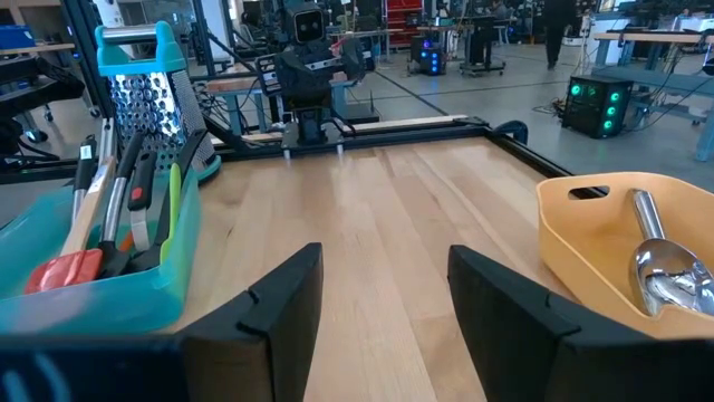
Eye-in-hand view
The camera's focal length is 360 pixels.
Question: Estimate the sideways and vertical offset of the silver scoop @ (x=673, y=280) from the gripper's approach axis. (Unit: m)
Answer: Shift 0.24 metres right and 0.10 metres down.

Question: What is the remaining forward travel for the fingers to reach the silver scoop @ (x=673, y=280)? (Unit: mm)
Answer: Looks like 150 millimetres.

